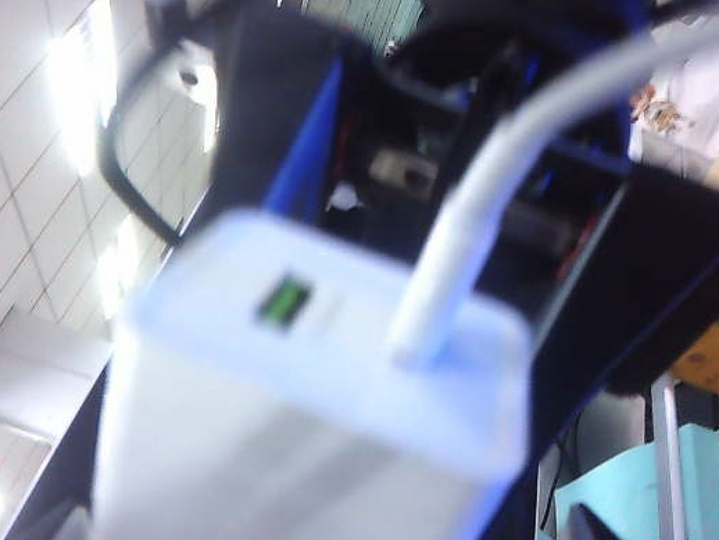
Point 197,335: more than 9.9 centimetres from the lens or not?
(A) Yes (B) No
B
How far is it from point 716,179 over to point 383,6?
(A) 962.1 centimetres (B) 657.1 centimetres (C) 448.8 centimetres (D) 1408.8 centimetres
C
How far from point 586,453 is point 21,210?
(A) 175.2 centimetres (B) 303.0 centimetres
B
Identify the one closer to the camera: point 586,453 or point 21,210.
(A) point 586,453 (B) point 21,210
A
For point 383,6 and point 422,507, whose distance to the camera is larger?
(A) point 422,507 (B) point 383,6
B
